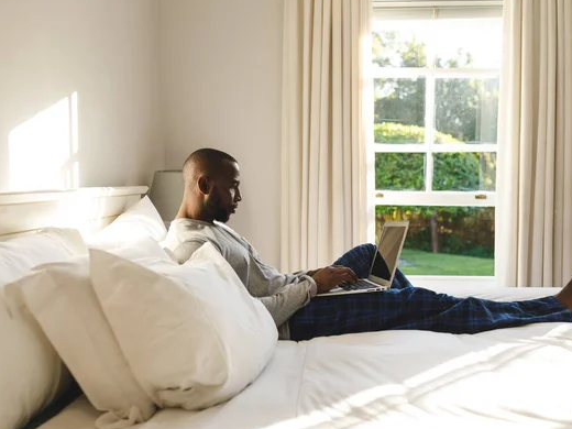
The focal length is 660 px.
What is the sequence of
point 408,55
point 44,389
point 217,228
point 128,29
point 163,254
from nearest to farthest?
1. point 44,389
2. point 163,254
3. point 217,228
4. point 128,29
5. point 408,55

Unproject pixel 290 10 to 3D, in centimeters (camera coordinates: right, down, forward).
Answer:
(3, -119, 384)

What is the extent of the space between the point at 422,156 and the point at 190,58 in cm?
154

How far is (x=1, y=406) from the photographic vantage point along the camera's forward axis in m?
1.16

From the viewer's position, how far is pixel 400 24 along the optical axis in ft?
13.3

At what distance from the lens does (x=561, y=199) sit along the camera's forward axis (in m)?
3.80

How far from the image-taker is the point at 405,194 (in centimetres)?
406

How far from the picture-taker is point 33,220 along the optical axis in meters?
1.95

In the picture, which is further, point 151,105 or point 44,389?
point 151,105

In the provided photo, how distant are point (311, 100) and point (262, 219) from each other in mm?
765

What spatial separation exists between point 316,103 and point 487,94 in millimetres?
1083

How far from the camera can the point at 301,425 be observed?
123 centimetres

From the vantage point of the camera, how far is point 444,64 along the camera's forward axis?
406cm

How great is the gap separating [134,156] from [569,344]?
7.94 feet

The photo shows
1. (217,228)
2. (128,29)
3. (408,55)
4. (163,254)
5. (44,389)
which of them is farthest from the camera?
(408,55)

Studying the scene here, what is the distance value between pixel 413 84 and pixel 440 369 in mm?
2803

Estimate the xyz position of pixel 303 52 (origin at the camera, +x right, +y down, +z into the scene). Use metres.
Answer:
(0.10, -0.95, 3.87)

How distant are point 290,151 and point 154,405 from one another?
104 inches

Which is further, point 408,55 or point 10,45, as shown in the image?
point 408,55

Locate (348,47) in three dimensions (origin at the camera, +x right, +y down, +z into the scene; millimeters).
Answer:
(360, -964, 3817)

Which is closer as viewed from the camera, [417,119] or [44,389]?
[44,389]

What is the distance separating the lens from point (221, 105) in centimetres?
397

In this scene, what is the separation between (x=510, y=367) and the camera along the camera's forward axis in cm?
154
